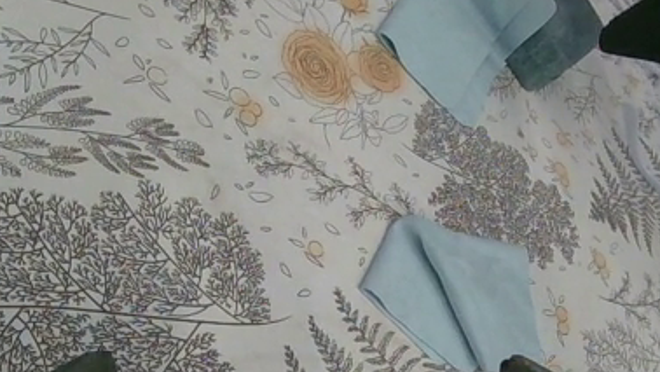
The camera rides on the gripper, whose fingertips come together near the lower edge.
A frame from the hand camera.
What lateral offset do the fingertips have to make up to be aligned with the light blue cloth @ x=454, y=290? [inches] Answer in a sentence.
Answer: For the fingers to line up with the light blue cloth @ x=454, y=290, the hand should shift 2.7 in to the right.
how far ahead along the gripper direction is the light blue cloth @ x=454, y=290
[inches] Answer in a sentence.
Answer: The approach-axis offset between the TCP and the light blue cloth @ x=454, y=290 is 4.8 in.
